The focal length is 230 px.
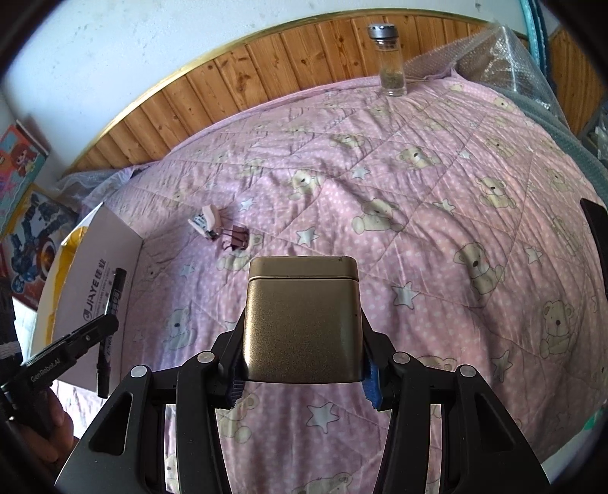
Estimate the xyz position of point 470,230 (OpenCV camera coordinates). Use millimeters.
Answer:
(183, -24, 204)

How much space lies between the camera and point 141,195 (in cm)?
52.3

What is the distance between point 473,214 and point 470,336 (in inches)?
5.63

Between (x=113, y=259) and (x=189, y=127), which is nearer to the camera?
(x=113, y=259)

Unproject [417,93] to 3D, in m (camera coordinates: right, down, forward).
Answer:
(0.274, -0.374, 0.410)

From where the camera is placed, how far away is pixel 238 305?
243 mm

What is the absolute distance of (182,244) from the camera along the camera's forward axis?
1.097 ft

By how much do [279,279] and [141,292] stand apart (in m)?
0.333

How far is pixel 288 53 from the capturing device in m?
0.435

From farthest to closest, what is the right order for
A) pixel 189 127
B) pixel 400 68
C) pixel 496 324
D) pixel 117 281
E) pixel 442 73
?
pixel 189 127 > pixel 442 73 > pixel 400 68 > pixel 117 281 > pixel 496 324

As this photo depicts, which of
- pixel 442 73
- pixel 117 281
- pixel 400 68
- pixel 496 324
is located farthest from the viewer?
pixel 442 73

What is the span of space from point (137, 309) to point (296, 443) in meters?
0.298

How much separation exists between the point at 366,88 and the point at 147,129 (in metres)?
0.665

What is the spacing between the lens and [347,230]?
254 millimetres

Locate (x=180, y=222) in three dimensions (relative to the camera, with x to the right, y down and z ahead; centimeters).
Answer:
(-21.3, -5.3, 37.3)

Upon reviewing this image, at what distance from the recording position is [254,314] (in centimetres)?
8.7

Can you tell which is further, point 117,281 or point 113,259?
point 113,259

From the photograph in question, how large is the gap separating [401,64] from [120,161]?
93.1 centimetres

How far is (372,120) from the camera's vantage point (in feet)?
1.204

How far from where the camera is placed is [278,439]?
6.01 inches

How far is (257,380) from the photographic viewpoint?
0.246ft

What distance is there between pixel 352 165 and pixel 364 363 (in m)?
0.292
